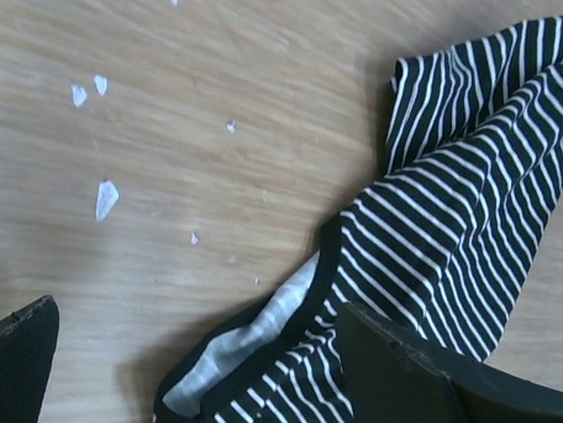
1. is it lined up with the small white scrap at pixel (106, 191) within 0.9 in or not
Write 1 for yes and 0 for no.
0
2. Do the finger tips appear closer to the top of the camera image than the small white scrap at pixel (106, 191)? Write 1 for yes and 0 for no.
0
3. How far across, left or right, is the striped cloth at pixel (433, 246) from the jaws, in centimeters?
13 cm right
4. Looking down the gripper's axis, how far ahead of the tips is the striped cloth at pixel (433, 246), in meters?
0.09 m
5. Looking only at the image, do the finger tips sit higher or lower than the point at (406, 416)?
higher
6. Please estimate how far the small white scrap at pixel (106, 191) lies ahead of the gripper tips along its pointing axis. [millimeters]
62 mm
